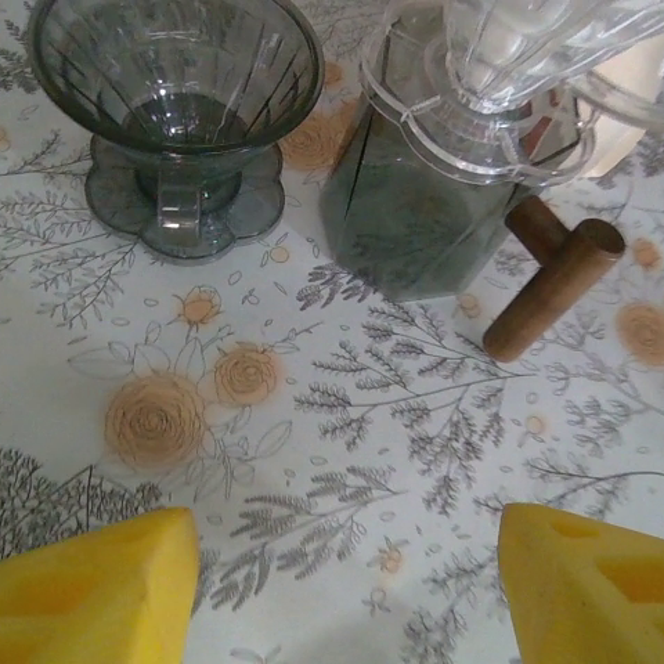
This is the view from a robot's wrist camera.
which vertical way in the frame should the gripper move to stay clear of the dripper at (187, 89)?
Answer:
down
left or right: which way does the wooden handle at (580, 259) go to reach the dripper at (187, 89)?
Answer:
left
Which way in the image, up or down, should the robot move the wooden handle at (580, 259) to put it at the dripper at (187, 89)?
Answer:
up
